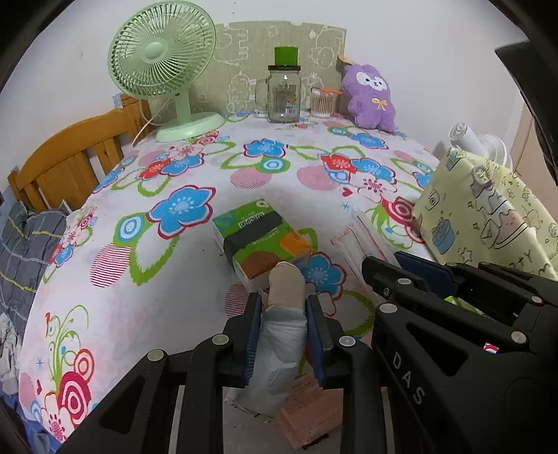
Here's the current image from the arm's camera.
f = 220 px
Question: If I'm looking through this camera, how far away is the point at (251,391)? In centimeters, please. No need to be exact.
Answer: 9cm or so.

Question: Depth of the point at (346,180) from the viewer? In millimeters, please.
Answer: About 262mm from the camera.

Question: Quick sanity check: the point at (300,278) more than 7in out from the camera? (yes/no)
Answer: No.

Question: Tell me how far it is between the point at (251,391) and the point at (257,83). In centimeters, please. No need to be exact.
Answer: That's roughly 63cm.

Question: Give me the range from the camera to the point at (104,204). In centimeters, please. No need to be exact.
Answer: Looks like 23cm.

